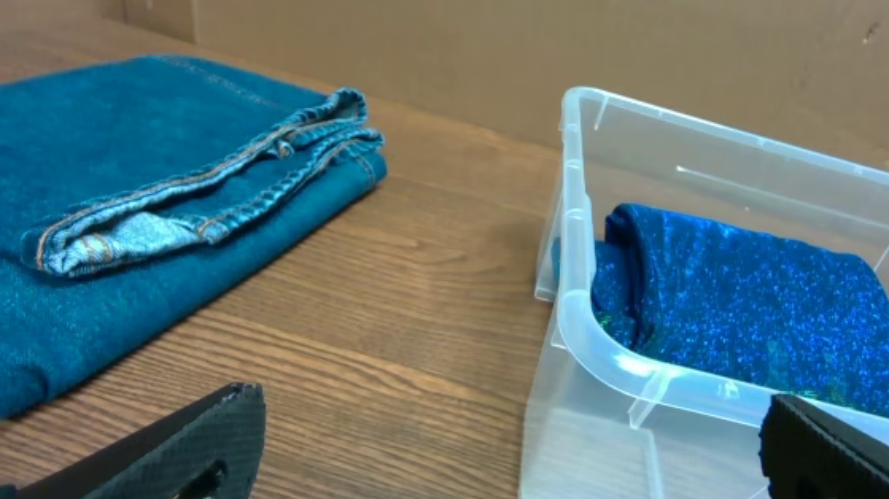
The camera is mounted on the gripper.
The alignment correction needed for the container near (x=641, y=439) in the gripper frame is 0.047 m right and 0.075 m down.
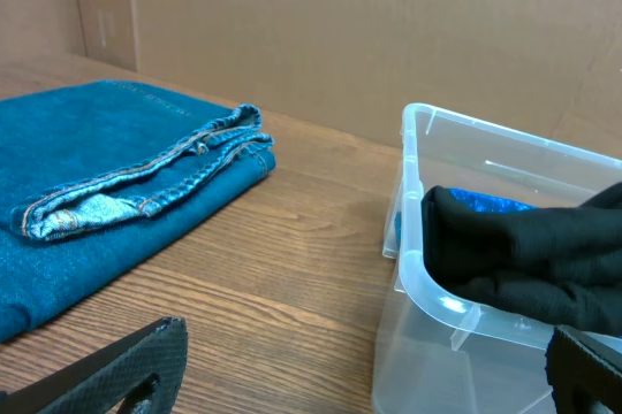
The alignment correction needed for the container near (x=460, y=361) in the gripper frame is 0.046 m right and 0.073 m down.
